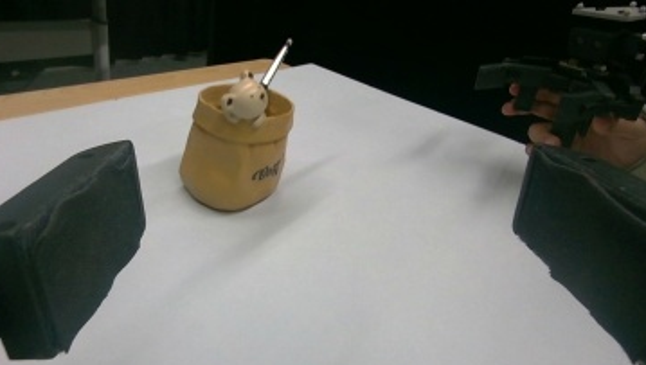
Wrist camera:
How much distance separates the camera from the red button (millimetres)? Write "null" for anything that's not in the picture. null
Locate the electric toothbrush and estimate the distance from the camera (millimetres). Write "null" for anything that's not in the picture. null
Give the pixel coordinates of the tan sack-shaped holder. Write "null" for anything that's not in the picture. x=238, y=153
